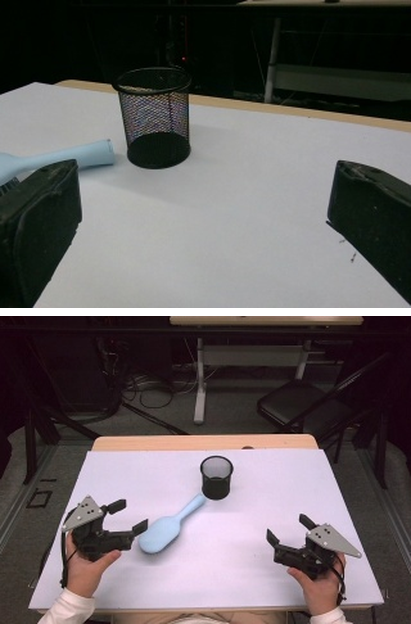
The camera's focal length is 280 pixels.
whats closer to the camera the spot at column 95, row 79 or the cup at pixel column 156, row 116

The cup at pixel column 156, row 116.

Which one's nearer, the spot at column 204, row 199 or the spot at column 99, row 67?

The spot at column 204, row 199.

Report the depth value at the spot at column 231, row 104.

Approximately 55.1cm.

